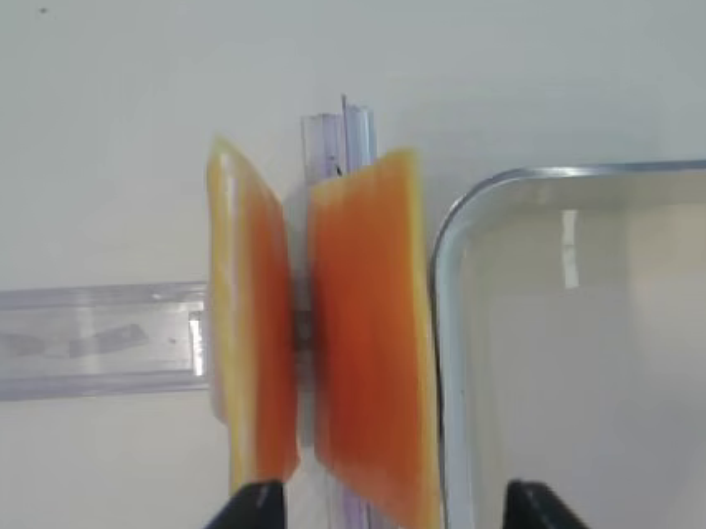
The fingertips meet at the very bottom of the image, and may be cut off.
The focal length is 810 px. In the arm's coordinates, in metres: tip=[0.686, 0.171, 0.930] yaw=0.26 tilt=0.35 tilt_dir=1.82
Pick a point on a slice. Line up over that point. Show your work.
Slice: pixel (374, 354)
Where the gripper would land: (390, 443)
Error right in the picture ≈ -0.004 m
Error up in the picture ≈ 0.020 m
Picture right, in the arm's axes = (cos(yaw), sin(yaw)) = (cos(0.26), sin(0.26)) = (0.966, 0.257)
Picture up, in the arm's axes = (-sin(yaw), cos(yaw)) = (-0.257, 0.966)
Move = error right × picture right + error up × picture up = -0.004 × (0.966, 0.257) + 0.020 × (-0.257, 0.966) = (-0.009, 0.018) m
Target = tip + move = (0.686, 0.171) + (-0.009, 0.018) = (0.677, 0.189) m
Length of the move = √((-0.009)² + 0.018²) = 0.02012 m
Lined up already (within 0.02 m)? 0.02012 ≥ 0.02, so no
